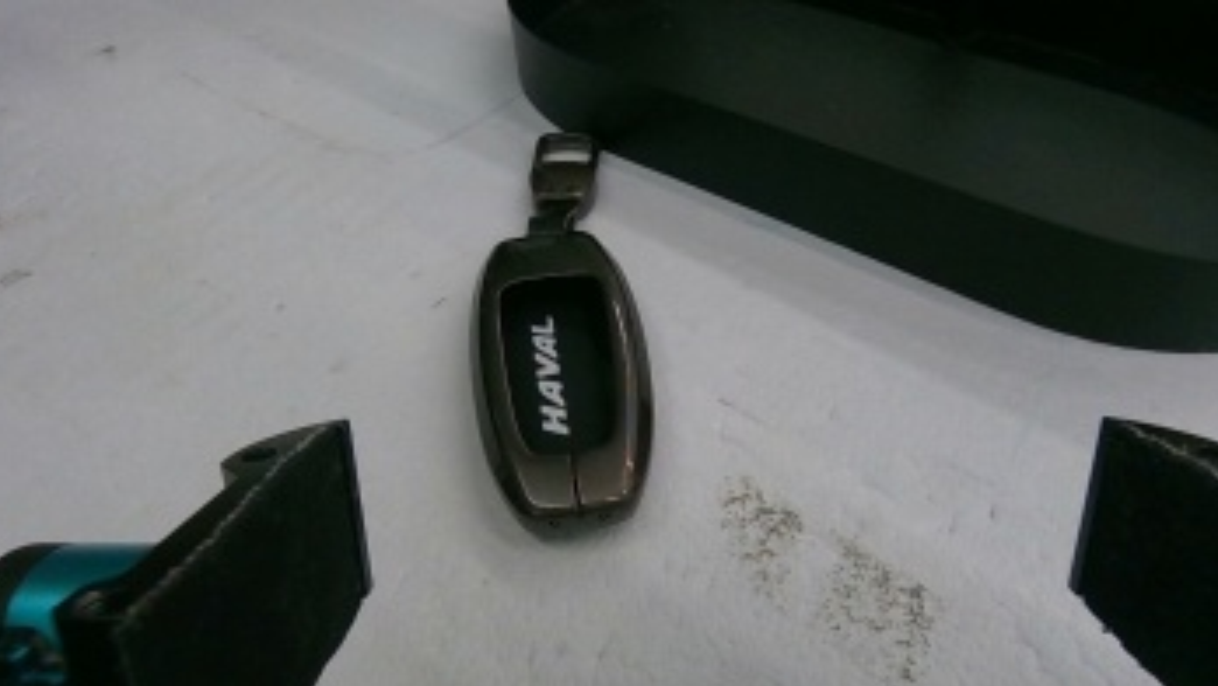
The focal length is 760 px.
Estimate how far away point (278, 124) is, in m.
0.270
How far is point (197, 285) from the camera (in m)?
0.216
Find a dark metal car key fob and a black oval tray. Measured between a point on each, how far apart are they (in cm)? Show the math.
Dark metal car key fob: at (561, 383), depth ≈ 17.4 cm
Black oval tray: at (1097, 162), depth ≈ 24.6 cm
Gap in the image plane ≈ 18.3 cm
Depth gap = 24.6 - 17.4 = 7.2 cm
Total distance = √(gap in the image plane² + depth gap²) = √(18.3² + 7.2²) = 19.7 cm
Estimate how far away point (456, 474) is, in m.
0.174
